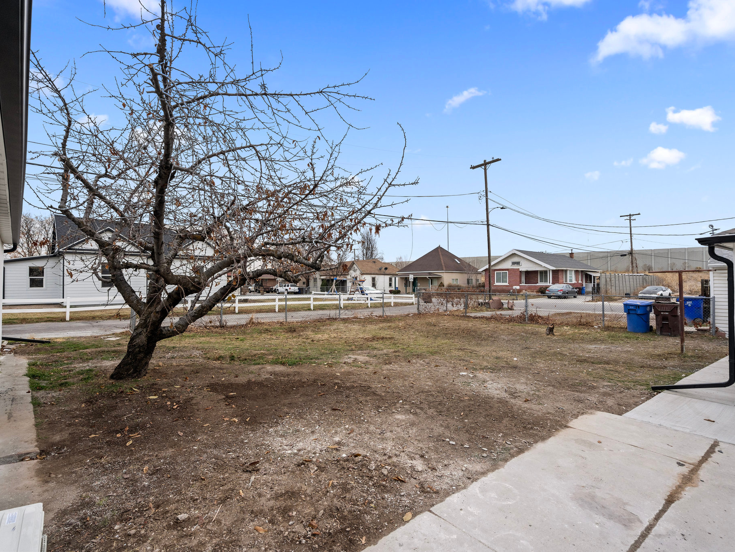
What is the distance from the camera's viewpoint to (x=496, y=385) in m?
6.26

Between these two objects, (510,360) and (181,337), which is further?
(181,337)

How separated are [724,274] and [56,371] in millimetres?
16275

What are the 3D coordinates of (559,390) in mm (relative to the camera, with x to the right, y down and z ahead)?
(2966, 1756, 6066)

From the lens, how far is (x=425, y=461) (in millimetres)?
3671

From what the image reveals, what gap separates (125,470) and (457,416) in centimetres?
353

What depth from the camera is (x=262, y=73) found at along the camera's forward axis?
384 centimetres

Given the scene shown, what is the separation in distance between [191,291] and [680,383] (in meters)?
7.71

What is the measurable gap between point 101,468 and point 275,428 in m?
1.62

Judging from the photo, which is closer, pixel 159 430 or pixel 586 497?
pixel 586 497

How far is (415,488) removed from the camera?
10.5 ft

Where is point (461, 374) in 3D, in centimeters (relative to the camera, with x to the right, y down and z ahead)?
(168, 176, 702)

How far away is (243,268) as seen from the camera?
15.6 ft

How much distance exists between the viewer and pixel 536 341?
11131 millimetres

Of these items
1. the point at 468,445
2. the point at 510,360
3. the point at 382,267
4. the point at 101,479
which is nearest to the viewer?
the point at 101,479

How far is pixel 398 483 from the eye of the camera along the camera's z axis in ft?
10.8

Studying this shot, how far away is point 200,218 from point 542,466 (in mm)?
4508

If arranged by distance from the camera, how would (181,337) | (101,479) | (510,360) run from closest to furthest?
(101,479) < (510,360) < (181,337)

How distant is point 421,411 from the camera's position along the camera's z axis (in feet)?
16.5

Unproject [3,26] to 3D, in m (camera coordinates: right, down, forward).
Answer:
(-1.97, -1.35, 2.15)

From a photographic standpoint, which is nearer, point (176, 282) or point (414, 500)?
point (414, 500)

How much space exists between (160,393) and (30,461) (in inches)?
80.5

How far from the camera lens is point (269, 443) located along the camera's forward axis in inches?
160
